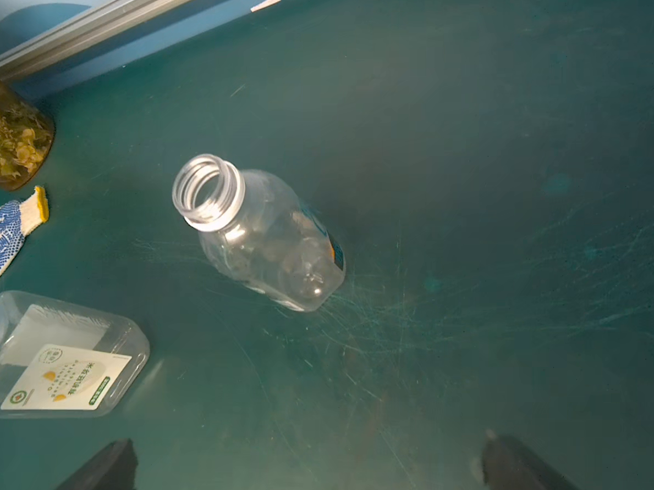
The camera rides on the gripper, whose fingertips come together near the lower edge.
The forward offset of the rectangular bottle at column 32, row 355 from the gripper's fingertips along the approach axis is 16.8 cm.
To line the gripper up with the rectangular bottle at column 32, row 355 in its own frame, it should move 22.1 cm to the left and 11.3 cm down.
